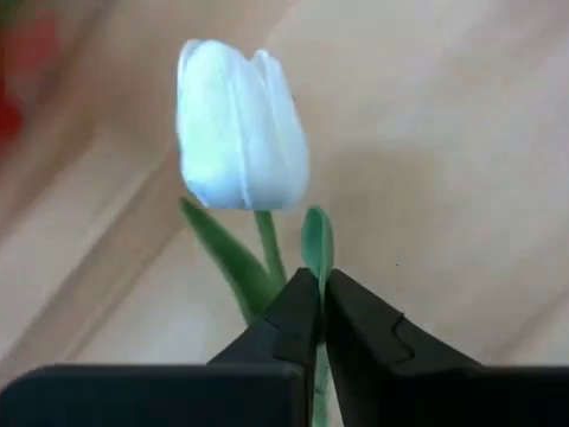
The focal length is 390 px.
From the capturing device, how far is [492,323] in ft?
0.542

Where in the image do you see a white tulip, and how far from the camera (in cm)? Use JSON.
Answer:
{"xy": [241, 125], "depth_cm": 9.3}

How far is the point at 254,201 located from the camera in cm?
9.8

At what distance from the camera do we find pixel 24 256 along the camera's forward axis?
147 mm

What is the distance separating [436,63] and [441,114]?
0.018 meters

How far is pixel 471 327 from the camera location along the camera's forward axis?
6.50 inches

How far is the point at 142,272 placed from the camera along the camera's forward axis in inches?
5.94

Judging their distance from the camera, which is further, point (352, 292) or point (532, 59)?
point (532, 59)

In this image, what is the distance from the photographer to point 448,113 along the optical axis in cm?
14.3

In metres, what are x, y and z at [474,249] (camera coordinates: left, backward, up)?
(-0.078, -0.156, -0.015)

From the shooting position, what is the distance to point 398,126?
0.470 ft

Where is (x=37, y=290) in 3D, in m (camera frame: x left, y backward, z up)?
(0.097, -0.150, -0.030)

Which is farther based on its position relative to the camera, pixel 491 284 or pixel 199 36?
pixel 491 284

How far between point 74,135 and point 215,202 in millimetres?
74

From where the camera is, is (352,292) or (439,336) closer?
(352,292)

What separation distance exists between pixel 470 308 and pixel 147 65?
16.0 cm

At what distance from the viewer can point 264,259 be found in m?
0.154

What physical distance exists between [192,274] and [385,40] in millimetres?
113

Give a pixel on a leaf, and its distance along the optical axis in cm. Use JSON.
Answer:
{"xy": [314, 242], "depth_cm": 15.0}
